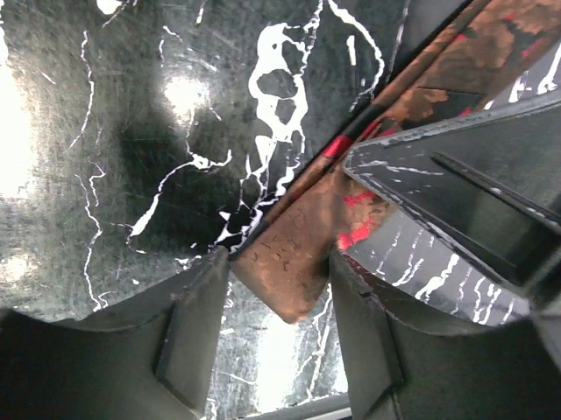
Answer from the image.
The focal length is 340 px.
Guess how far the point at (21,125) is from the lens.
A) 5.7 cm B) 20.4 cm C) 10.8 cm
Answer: C)
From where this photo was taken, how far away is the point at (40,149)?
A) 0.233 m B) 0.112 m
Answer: B)
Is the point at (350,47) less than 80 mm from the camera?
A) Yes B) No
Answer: B)
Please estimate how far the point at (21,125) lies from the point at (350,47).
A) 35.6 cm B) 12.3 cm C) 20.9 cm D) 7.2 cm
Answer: B)
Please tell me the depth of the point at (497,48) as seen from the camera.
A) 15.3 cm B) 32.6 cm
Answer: A)
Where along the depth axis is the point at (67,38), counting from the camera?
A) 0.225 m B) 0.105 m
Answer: B)
